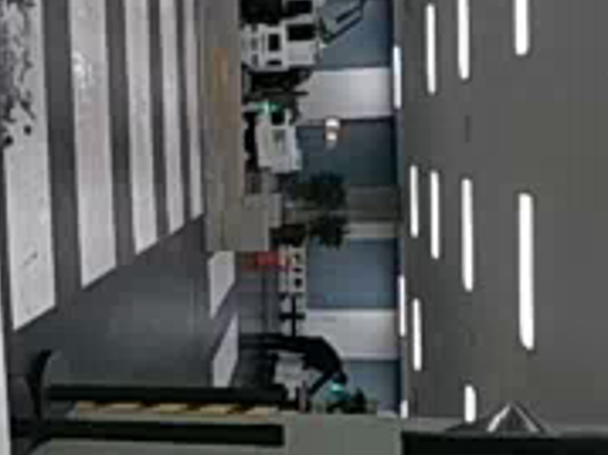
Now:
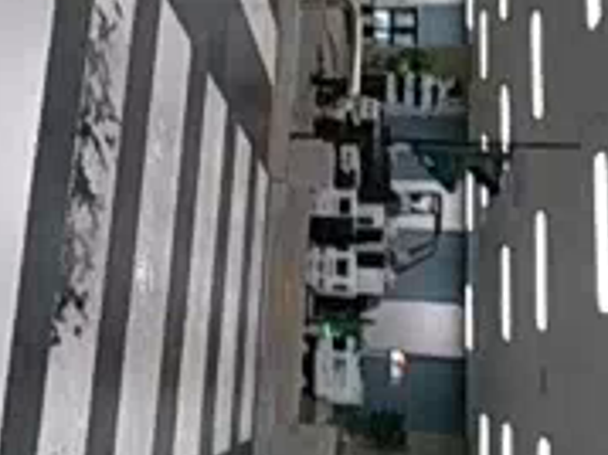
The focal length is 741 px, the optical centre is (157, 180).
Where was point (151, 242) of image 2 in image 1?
[84, 36]
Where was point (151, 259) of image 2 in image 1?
[87, 54]
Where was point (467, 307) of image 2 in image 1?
[394, 67]
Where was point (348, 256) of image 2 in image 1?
[279, 31]
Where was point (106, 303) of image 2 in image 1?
[50, 101]
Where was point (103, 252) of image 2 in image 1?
[39, 51]
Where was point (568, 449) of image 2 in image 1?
[487, 184]
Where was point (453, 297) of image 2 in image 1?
[381, 59]
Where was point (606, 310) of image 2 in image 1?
[521, 52]
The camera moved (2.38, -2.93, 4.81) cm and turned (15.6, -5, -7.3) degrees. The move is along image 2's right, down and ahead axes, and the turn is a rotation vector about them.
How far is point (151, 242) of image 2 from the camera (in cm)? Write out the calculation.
In image 1: (84, 36)
Lens distortion: small
Without the rotation = (84, 36) rotated by (-15.6, 5, 7.3) degrees = (156, 236)
Shift in y = 236 − 242 = -6 px, too small to triangulate
Depth ≈ 336.3 cm
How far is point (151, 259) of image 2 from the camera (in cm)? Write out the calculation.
In image 1: (87, 54)
Lens distortion: small
Without the rotation = (87, 54) rotated by (-15.6, 5, 7.3) degrees = (156, 253)
Shift in y = 253 − 259 = -6 px, too small to triangulate
Depth ≈ 337.0 cm
